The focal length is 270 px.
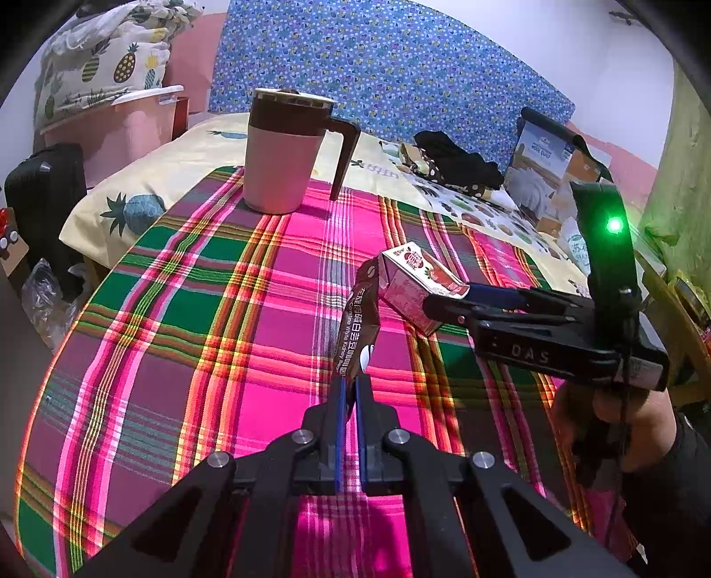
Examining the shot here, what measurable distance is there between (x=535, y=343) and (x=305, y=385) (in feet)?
0.412

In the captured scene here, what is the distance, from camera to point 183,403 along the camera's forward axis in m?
0.121

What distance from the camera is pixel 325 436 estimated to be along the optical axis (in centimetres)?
8.1

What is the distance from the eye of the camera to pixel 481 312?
14.8 centimetres

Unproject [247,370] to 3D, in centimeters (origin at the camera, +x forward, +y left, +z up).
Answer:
(14.9, 6.1, -3.4)

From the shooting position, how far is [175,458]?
0.327 feet

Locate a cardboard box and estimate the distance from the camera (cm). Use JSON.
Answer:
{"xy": [547, 151], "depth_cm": 88.3}

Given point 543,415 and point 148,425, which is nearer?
point 148,425

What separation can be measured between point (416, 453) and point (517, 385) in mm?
188

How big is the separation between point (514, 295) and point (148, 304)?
0.904ft

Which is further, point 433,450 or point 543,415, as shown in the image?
point 543,415

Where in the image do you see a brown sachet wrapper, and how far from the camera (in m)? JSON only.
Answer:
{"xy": [361, 320], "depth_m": 0.137}

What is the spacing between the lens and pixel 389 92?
963 millimetres

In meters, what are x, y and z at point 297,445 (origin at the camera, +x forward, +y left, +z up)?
(0.075, 0.017, -0.041)

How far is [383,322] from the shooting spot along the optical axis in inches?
8.26

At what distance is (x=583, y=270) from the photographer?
0.844 metres

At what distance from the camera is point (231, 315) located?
0.171 meters

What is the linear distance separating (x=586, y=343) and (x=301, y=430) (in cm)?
12.8

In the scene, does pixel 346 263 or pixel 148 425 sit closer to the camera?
pixel 148 425
